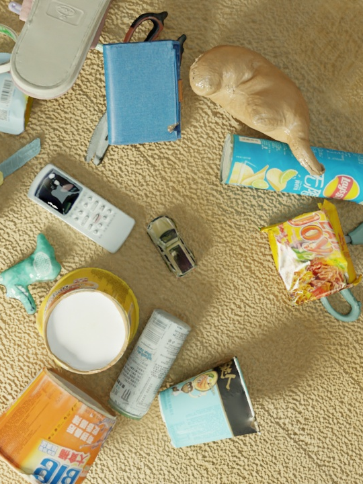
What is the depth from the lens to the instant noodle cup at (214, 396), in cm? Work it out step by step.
Opposite edges: (163, 420), (249, 394)
Actual size across the line of sight ≈ 12.3 cm
Apparent size = sqrt((249 - 163)^2 + (420 - 394)^2) = 90 px
Focal length ≈ 620 px
Depth = focal length * actual size / apparent size = 620 * 12.3 / 90 = 84.7 cm
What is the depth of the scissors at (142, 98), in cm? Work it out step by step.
Opposite edges: (166, 12), (87, 161)
Actual size across the line of sight ≈ 23.2 cm
Apparent size = sqrt((166 - 87)^2 + (161 - 12)^2) = 169 px
Depth = focal length * actual size / apparent size = 620 * 23.2 / 169 = 85.1 cm
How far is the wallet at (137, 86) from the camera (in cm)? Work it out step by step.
Opposite edges: (141, 41), (141, 143)
Actual size across the line of sight ≈ 13.6 cm
Apparent size = 143 - 41 = 102 px
Depth = focal length * actual size / apparent size = 620 * 13.6 / 102 = 82.7 cm
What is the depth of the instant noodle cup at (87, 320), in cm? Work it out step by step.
Opposite edges: (87, 267), (87, 374)
Actual size across the line of sight ≈ 14.1 cm
Apparent size = 374 - 267 = 107 px
Depth = focal length * actual size / apparent size = 620 * 14.1 / 107 = 81.7 cm
